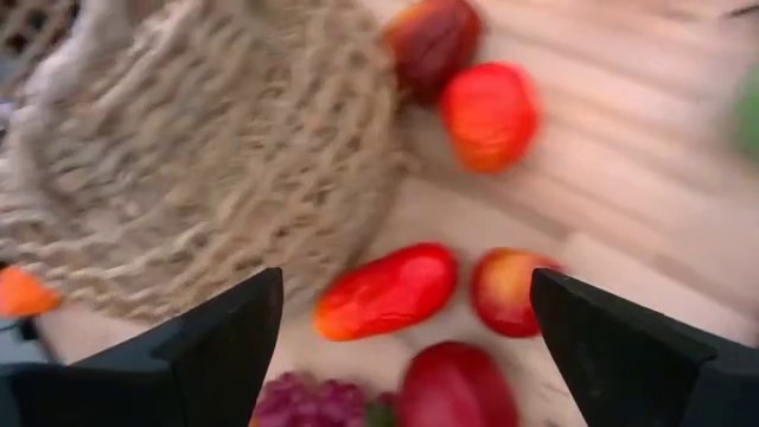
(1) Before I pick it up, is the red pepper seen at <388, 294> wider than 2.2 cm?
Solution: yes
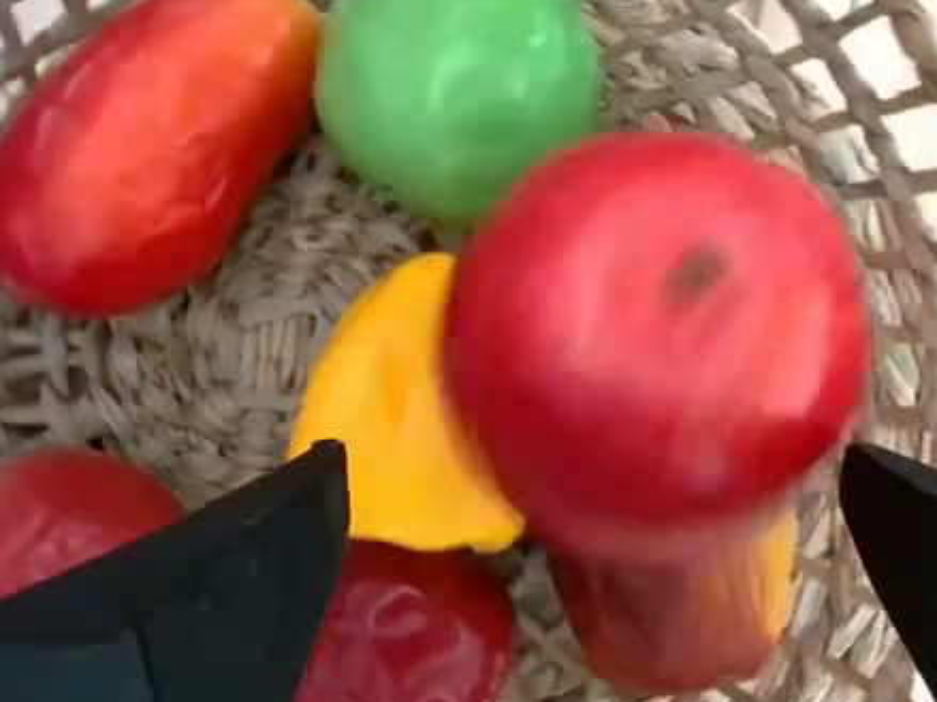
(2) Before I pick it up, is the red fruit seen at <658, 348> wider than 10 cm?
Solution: no
